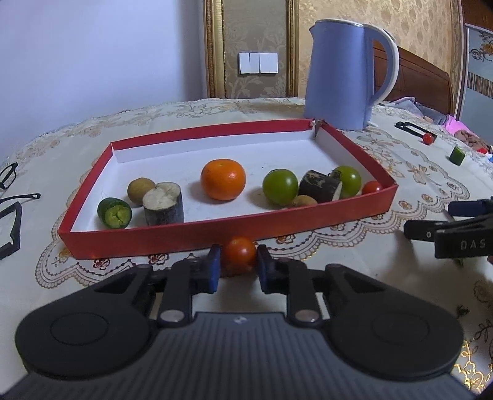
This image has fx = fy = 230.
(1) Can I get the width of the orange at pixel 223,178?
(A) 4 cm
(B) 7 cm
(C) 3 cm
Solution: A
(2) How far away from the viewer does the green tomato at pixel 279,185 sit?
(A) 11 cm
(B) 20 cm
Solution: B
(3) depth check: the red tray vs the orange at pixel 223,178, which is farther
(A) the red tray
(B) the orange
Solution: A
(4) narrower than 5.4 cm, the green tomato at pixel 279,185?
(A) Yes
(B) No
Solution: A
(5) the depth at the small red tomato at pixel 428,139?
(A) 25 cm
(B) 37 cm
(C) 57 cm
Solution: B
